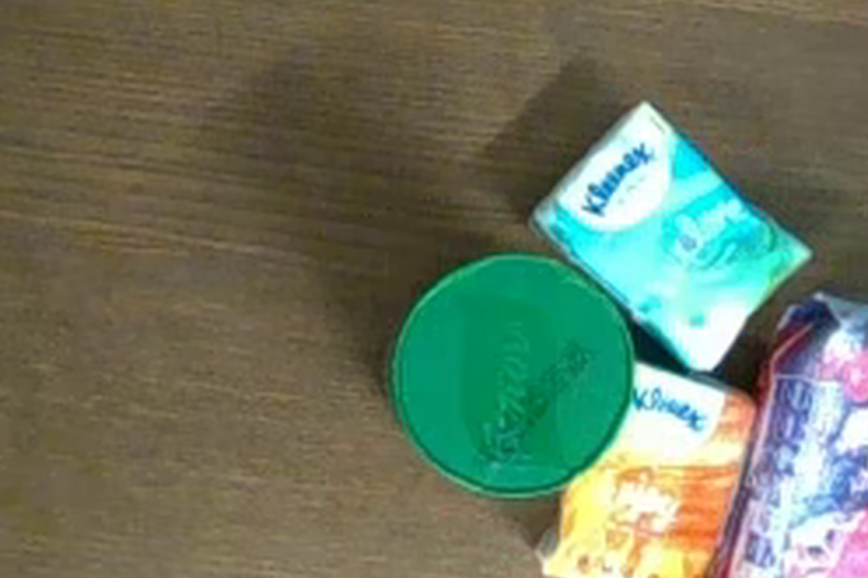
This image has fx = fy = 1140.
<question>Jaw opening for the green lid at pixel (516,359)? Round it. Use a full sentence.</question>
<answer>The green lid at pixel (516,359) is roughly 6 cm across.</answer>
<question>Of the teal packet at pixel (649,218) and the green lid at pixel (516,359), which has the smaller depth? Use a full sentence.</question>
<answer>Out of the teal packet at pixel (649,218) and the green lid at pixel (516,359), closest to the camera is the green lid.</answer>
